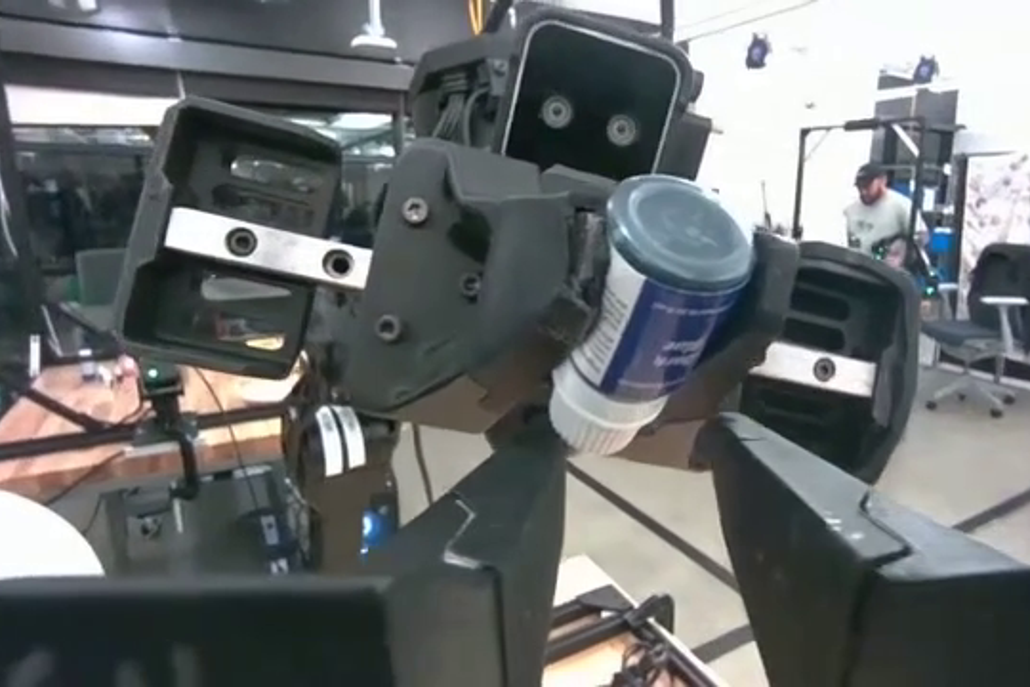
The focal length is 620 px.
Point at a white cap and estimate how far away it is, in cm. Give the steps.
Pixel: (594, 420)
Opposite edges: (552, 396), (637, 430)
Apparent size = √((637 - 552)² + (430 - 396)²) = 92 px
Real size ≈ 1.4 cm
Distance = focal length × real size / apparent size = 620 × 1.4 / 92 = 9.4 cm
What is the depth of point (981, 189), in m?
4.294
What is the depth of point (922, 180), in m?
4.291
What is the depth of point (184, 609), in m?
0.035
